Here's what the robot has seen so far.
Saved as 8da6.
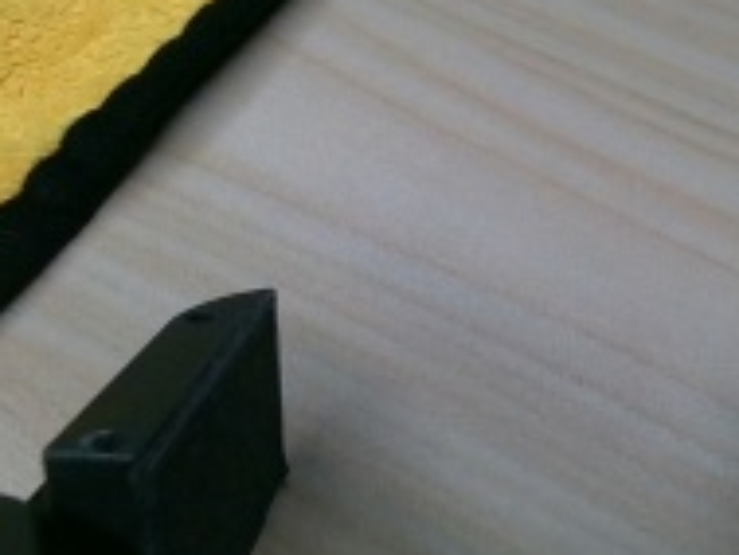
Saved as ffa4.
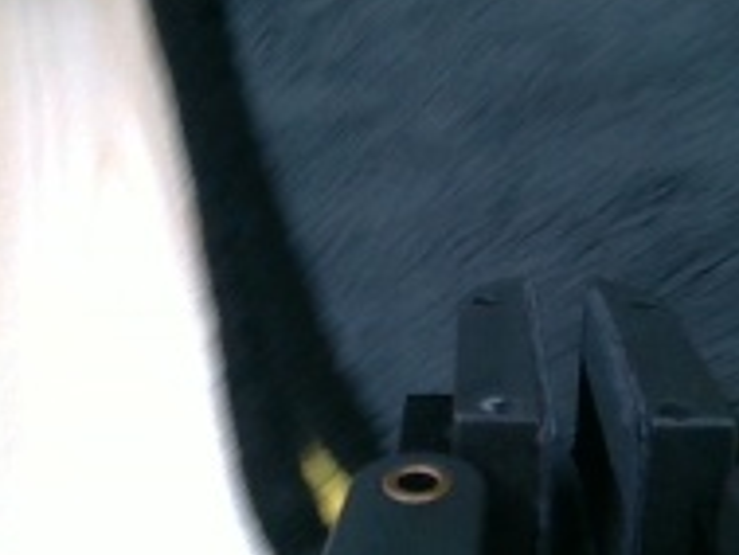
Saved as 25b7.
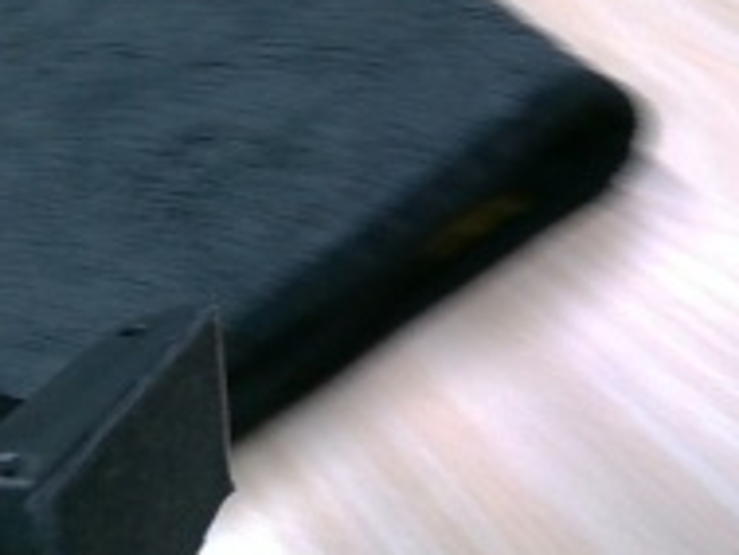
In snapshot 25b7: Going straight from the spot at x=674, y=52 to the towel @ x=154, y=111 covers 0.127 m.
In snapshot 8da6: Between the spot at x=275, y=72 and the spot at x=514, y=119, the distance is 0.041 m.
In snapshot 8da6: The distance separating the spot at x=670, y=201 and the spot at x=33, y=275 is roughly 0.093 m.
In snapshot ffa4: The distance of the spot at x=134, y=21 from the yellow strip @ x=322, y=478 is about 0.146 m.
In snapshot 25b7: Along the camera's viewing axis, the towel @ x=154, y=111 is 0.211 m out.
